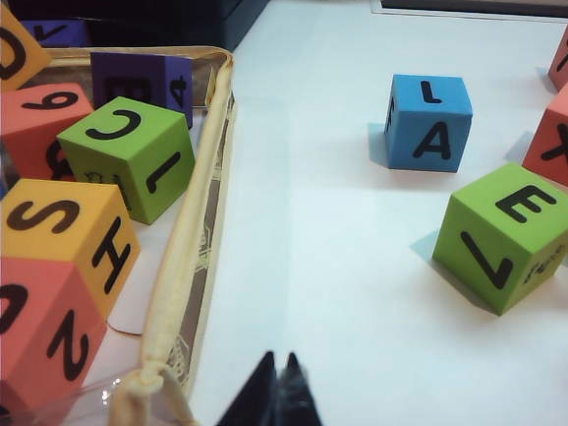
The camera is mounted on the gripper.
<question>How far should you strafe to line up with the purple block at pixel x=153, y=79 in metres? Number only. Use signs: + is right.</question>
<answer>-0.105</answer>
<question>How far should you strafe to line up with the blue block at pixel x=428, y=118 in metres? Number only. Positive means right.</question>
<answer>0.077</answer>
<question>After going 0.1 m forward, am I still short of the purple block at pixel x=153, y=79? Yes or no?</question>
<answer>yes</answer>
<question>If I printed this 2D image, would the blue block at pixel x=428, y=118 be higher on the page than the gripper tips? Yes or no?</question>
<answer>yes</answer>
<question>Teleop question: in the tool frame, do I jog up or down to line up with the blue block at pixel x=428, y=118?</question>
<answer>down</answer>
